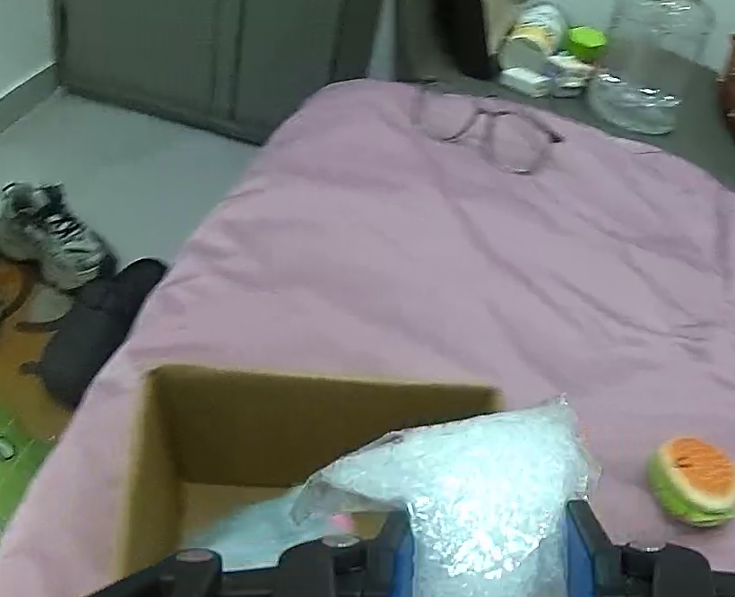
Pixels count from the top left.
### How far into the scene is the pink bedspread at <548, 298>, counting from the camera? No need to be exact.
47cm.

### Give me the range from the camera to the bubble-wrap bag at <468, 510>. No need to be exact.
13cm.

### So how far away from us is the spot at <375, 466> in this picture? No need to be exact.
15cm.

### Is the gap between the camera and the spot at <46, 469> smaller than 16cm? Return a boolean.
False

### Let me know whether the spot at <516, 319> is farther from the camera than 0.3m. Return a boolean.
True

